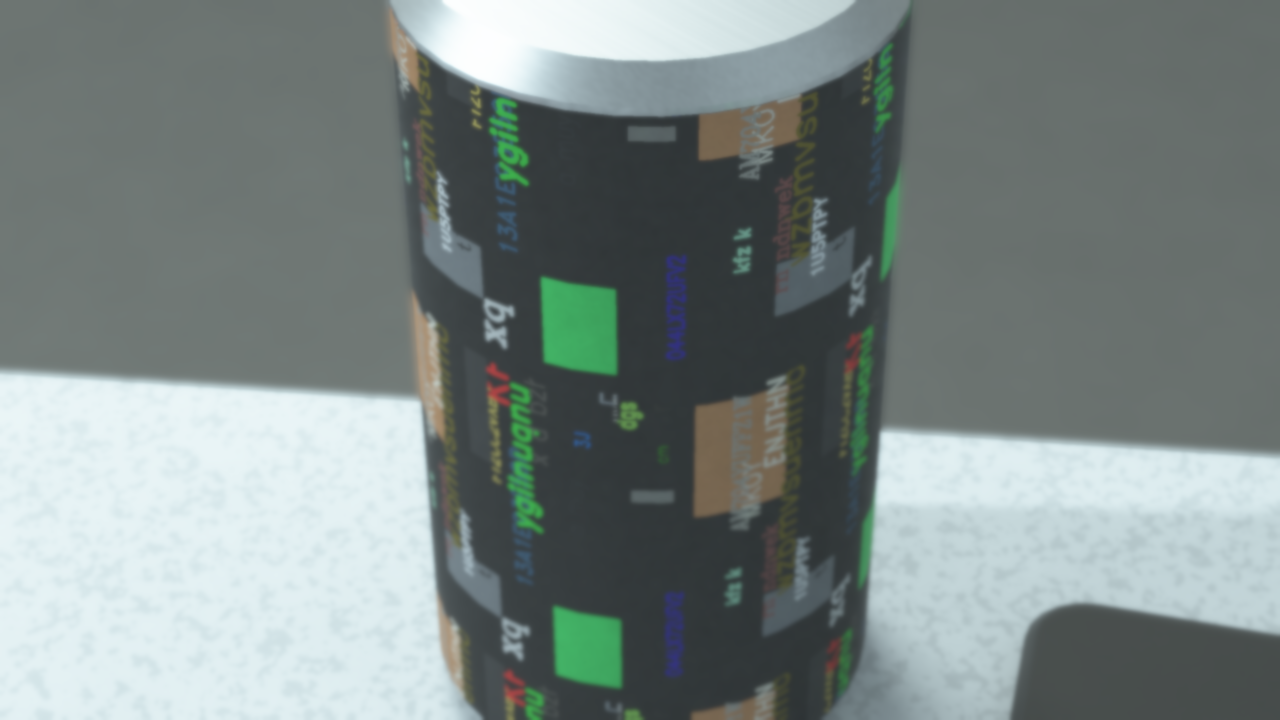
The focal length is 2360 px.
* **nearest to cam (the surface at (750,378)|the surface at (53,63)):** The surface at (750,378)
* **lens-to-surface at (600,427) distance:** 0.300 m
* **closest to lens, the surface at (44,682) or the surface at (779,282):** The surface at (779,282)
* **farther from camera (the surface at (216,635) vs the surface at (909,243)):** The surface at (909,243)
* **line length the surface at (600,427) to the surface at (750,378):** 0.020 m
